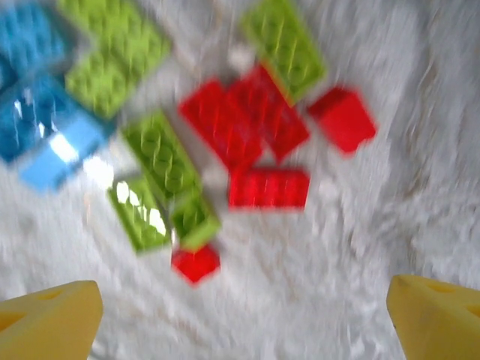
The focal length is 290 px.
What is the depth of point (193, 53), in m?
0.202
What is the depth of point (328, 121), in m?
0.204
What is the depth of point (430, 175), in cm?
27.3
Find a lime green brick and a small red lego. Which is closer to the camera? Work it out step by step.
Lime green brick: at (272, 24), depth ≈ 18.3 cm
Small red lego: at (193, 265), depth ≈ 25.3 cm
Compare the depths: 18.3 < 25.3
Closer: lime green brick
